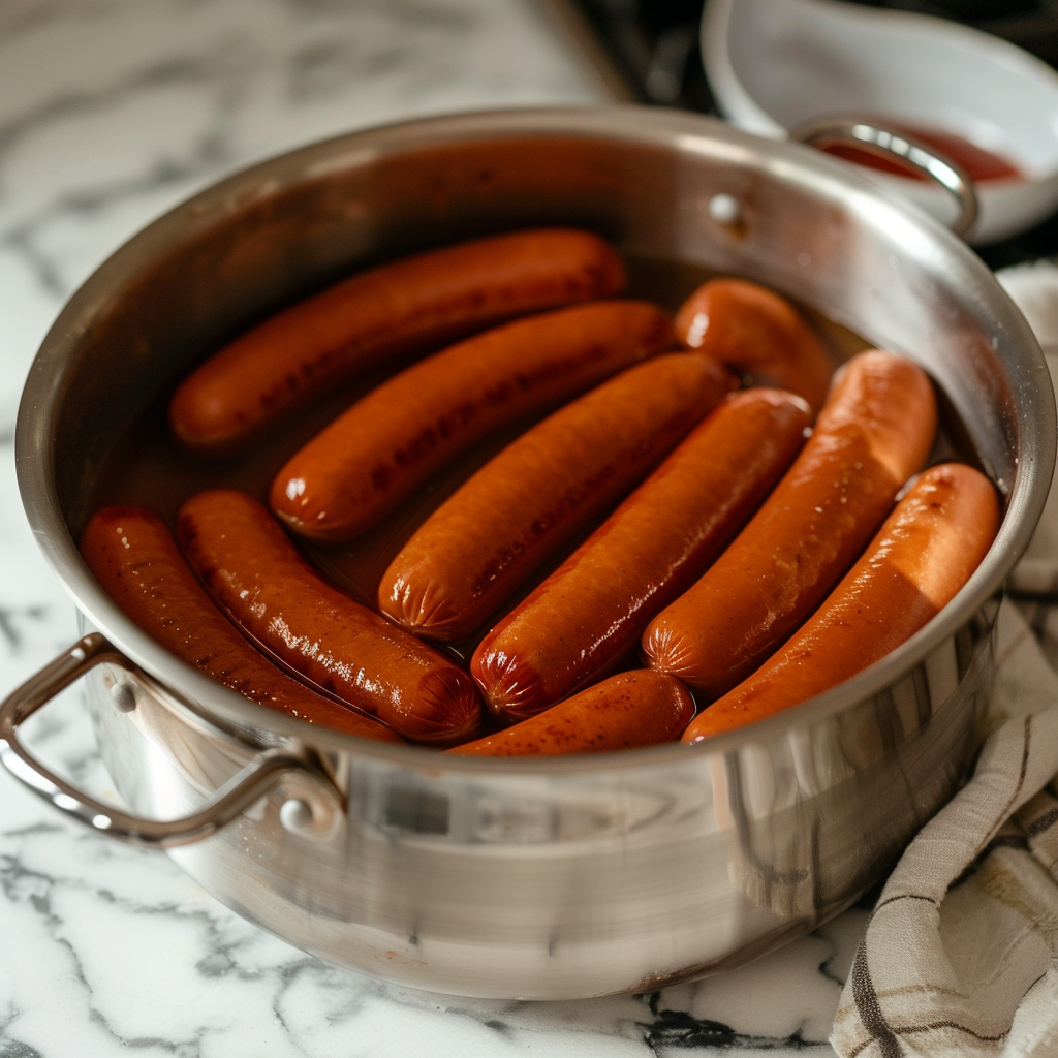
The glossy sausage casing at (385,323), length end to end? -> The longest measurement of the glossy sausage casing at (385,323) is around 15.4 cm.
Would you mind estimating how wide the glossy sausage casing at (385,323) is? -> The true width of the glossy sausage casing at (385,323) is 3.0 cm.
